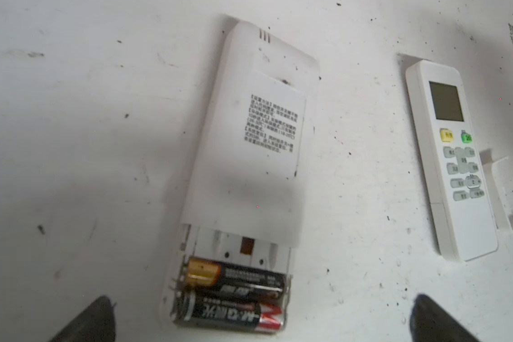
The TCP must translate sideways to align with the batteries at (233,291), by 0.01 m to the left.
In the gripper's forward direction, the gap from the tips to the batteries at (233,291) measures 0.02 m.
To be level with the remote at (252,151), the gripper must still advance 0.05 m.
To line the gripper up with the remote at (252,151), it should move 0.00 m to the left and 0.02 m up.
